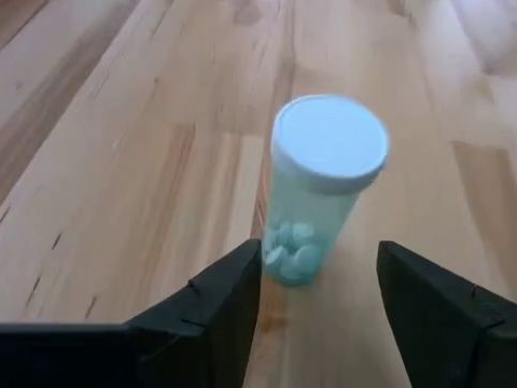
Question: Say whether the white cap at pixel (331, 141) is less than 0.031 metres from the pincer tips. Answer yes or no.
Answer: no

